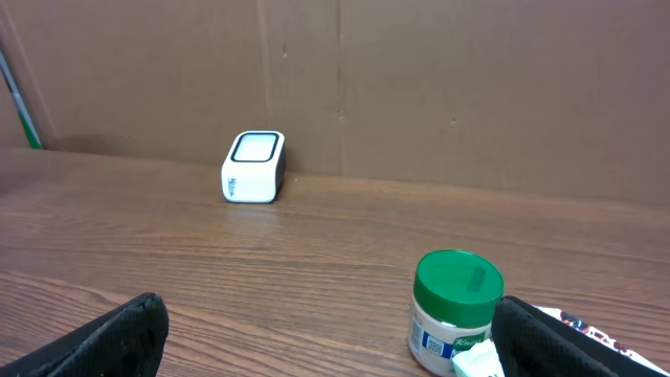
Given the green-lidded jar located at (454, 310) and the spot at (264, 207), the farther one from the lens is the spot at (264, 207).
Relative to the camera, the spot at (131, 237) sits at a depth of 18.6 in.
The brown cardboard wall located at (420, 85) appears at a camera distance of 21.5 in.
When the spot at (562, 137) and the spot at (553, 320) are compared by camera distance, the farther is the spot at (562, 137).
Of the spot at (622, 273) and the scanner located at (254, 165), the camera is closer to the spot at (622, 273).
